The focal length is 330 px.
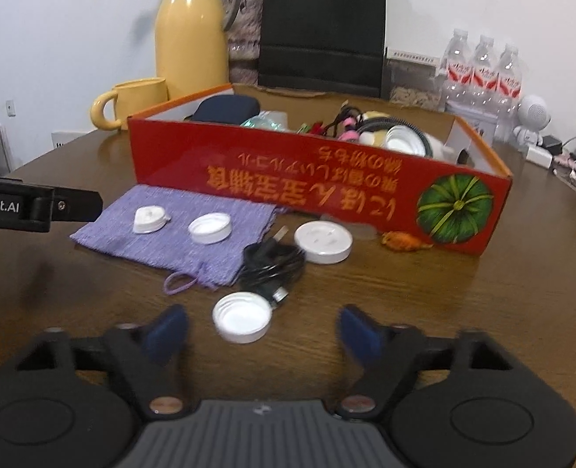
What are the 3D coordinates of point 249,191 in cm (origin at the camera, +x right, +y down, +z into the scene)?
(-3.1, -3.5, 26.4)

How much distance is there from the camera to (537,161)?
1.615ft

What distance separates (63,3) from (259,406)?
52.42 inches

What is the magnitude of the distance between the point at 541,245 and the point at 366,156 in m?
0.215

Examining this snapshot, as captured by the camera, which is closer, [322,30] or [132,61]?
[322,30]

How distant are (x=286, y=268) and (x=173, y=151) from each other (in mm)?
153

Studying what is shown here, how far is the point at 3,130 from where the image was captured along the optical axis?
115.5 centimetres

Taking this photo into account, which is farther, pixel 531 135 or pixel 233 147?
pixel 531 135

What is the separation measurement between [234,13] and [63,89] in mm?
887

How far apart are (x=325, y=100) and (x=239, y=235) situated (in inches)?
10.82

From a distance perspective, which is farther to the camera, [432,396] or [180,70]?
[180,70]

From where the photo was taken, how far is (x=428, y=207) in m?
0.225

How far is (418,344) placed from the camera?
8.0cm

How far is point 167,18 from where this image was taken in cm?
45.2

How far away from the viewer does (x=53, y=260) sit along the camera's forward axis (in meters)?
0.202

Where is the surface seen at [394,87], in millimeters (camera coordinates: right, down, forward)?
(206, -277, 560)

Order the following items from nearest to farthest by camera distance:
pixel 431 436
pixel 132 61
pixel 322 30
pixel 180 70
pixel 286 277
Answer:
pixel 431 436 → pixel 286 277 → pixel 180 70 → pixel 322 30 → pixel 132 61

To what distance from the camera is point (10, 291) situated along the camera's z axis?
16.9 centimetres

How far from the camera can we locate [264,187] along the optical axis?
25.8cm

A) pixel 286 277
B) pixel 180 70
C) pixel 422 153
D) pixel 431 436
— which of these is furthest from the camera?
pixel 180 70

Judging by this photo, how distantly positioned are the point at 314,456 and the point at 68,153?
1.649 ft

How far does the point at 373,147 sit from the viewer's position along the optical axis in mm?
212

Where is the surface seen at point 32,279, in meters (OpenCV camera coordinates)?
(-0.182, 0.034, 0.182)
